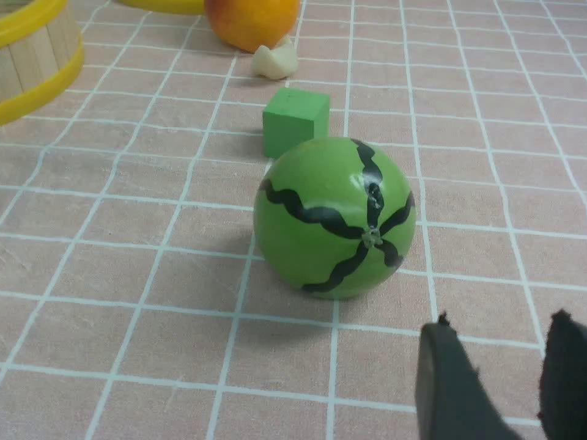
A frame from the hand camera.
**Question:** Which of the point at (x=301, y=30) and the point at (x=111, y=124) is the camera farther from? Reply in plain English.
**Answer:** Of the point at (x=301, y=30) and the point at (x=111, y=124), the more remote from the camera is the point at (x=301, y=30).

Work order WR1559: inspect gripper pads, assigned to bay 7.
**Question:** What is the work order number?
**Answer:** WR1559

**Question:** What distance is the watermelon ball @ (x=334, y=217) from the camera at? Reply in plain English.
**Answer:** From the viewpoint of this photo, the watermelon ball @ (x=334, y=217) is 8.9 in away.

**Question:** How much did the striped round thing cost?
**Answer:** The photo doesn't show its price, so I can't tell.

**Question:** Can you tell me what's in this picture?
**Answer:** A green ball with dark wavy stripes sits on a pinkish tiled surface near a green block, a small cream-colored piece, an orange-yellow round object and yellow-rimmed items, with dark gripper fingers at the lower right.

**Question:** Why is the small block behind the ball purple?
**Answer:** The block behind the ball is actually green, not purple.

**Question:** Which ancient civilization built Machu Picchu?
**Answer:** The Inca built Machu Picchu in the 15th century.

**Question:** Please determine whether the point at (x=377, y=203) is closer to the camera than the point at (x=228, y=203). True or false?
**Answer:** True

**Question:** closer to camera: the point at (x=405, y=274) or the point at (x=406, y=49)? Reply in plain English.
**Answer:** For the point at (x=405, y=274) versus the point at (x=406, y=49), closer to the camera is the point at (x=405, y=274).

